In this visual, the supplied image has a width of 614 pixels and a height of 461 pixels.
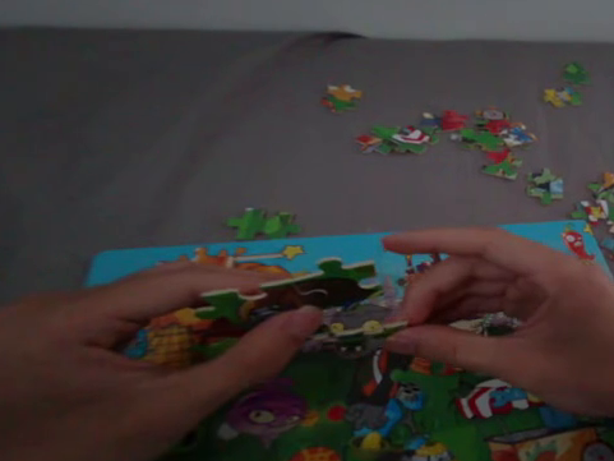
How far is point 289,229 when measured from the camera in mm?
285

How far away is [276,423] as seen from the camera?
0.213 metres

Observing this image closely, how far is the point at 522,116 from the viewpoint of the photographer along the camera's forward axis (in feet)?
1.018

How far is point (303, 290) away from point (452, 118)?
248 mm

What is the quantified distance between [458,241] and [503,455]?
0.496ft

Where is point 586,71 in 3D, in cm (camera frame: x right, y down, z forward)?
(25.4, -20.9, 33.3)

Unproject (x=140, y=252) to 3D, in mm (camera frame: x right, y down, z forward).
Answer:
(-87, 17, 289)

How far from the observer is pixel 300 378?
0.727ft

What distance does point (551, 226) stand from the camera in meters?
0.250

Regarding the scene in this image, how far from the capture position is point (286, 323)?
6.22 inches

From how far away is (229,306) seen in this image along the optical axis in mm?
162

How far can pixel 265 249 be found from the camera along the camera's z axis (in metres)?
0.277

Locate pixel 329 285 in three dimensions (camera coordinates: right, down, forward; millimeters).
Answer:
(8, 26, 155)

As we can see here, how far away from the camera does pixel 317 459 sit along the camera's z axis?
0.199 metres
